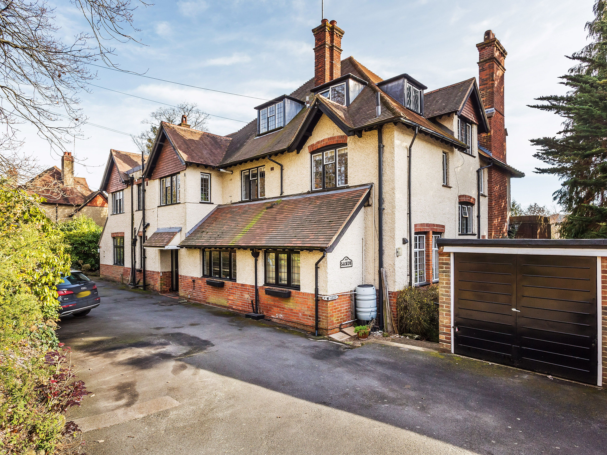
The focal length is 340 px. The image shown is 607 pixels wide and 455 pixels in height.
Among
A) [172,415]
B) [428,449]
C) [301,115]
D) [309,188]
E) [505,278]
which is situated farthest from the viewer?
[301,115]

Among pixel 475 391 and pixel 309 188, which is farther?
pixel 309 188

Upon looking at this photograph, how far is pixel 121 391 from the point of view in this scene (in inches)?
253

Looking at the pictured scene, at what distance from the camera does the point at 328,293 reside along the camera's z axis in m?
9.92

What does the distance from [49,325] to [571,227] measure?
719 inches

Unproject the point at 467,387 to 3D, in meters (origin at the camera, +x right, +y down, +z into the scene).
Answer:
(3.04, 2.97, 6.28)

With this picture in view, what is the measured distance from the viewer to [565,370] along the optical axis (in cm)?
646

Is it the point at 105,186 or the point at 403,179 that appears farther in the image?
the point at 105,186

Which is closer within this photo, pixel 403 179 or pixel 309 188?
pixel 403 179

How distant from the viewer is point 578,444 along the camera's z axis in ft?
14.8

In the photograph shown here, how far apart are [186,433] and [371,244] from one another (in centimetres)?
760

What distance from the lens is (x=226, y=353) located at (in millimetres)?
8498

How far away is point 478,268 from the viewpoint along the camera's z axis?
7592 mm

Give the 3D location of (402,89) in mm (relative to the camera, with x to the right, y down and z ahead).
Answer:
(3749, -5219, 12796)

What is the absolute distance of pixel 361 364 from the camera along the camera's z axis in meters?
7.73

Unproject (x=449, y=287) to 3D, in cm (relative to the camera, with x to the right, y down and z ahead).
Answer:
(348, 141, 804)

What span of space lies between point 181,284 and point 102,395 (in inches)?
412

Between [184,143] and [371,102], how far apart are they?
962cm

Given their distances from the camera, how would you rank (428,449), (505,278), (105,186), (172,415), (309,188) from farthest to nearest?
(105,186), (309,188), (505,278), (172,415), (428,449)

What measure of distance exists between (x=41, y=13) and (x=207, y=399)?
6728mm

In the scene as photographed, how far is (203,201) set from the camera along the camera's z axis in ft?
54.6

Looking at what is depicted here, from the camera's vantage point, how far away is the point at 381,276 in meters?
10.5

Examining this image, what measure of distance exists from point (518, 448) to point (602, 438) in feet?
4.19
